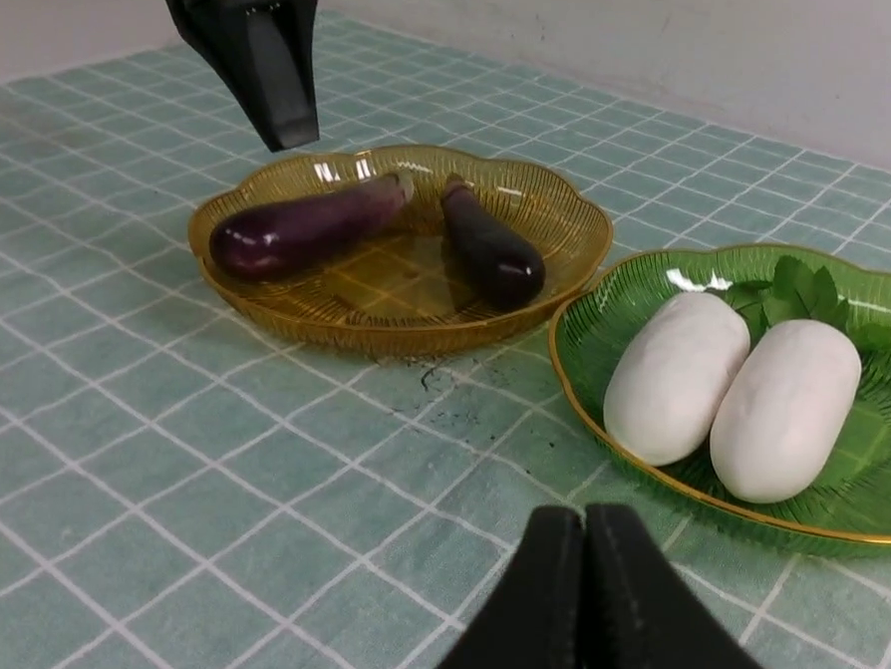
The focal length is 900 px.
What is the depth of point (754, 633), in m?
0.369
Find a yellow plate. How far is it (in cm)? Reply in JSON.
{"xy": [387, 303], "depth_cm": 57.5}
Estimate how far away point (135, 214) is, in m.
0.673
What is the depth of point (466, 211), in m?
0.607
